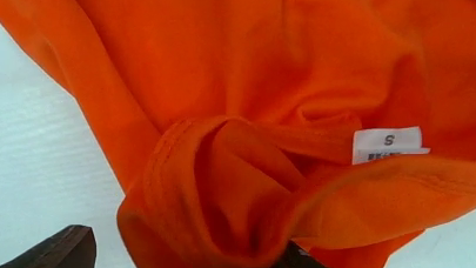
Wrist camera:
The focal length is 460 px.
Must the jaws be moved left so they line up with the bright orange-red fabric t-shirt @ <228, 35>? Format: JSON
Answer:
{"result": false}
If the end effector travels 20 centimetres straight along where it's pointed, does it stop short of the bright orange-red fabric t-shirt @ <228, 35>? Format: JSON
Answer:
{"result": false}
